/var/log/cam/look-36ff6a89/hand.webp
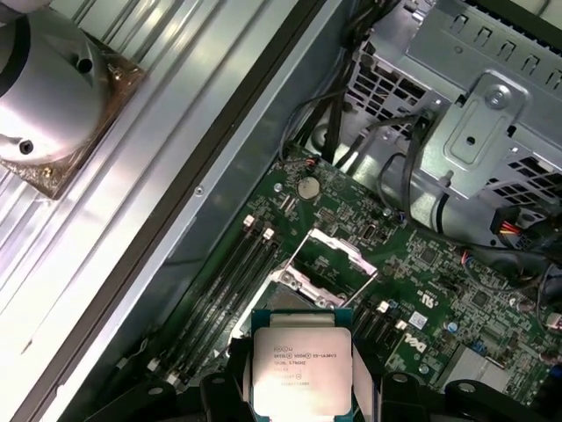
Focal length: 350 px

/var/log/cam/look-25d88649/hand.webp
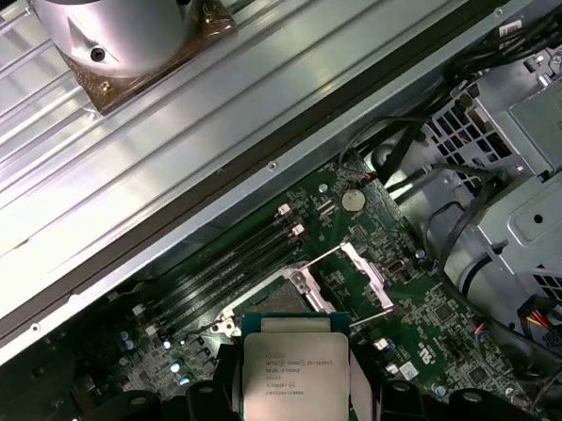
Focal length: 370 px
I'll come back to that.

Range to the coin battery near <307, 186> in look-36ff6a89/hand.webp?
It's 31.2 cm away.
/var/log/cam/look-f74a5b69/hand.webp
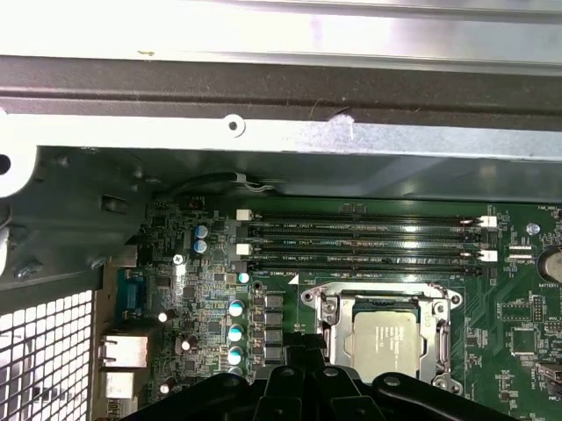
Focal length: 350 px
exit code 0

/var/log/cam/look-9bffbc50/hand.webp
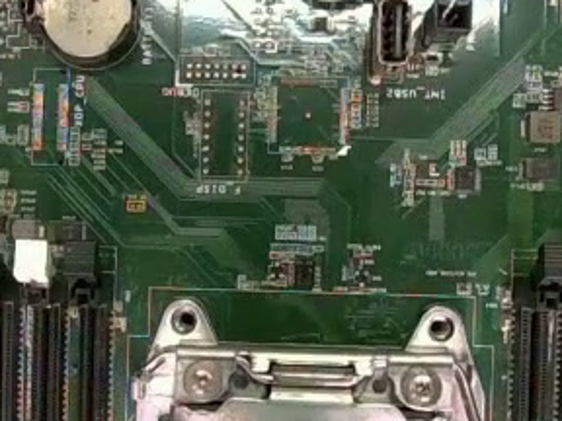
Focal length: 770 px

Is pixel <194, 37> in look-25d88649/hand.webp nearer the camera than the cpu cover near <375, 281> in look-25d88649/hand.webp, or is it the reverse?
The cpu cover near <375, 281> in look-25d88649/hand.webp, I think.
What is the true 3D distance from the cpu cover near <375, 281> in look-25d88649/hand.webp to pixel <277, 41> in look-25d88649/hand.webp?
approx 23.7 cm
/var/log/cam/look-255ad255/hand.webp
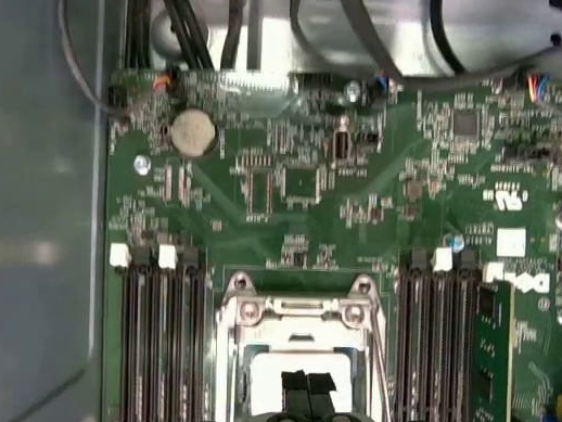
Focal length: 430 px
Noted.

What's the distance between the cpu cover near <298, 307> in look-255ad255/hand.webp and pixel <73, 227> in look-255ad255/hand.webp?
About 9.9 cm.
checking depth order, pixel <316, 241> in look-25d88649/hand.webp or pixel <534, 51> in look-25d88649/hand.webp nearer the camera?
Pixel <534, 51> in look-25d88649/hand.webp is the nearer one.
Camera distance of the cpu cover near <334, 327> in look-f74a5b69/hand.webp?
It's about 21.2 cm away.
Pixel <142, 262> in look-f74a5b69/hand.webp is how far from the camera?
Roughly 21.5 cm.
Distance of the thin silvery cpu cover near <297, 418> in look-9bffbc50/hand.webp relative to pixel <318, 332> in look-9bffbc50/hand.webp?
Close to 1.9 cm.
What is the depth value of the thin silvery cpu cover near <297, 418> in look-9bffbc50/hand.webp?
About 16.0 cm from the camera.
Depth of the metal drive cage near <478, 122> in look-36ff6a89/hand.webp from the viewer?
Its depth is about 23.5 cm.
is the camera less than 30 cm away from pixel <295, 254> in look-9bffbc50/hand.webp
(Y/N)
Y
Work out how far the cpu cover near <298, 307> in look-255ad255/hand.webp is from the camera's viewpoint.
Somewhere near 18.8 cm.
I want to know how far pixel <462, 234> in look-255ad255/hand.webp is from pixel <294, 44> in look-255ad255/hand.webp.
12.0 cm or so.
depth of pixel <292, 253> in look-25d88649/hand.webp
32.4 cm, roughly.
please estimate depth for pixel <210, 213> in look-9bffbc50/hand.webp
Estimated at 17.0 cm.
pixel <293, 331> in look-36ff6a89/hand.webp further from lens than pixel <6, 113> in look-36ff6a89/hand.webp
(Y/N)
N
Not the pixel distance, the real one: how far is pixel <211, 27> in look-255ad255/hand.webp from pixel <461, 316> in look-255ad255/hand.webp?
roughly 18.1 cm
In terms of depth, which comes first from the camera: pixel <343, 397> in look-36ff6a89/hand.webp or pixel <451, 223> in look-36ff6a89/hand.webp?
Pixel <343, 397> in look-36ff6a89/hand.webp is in front.
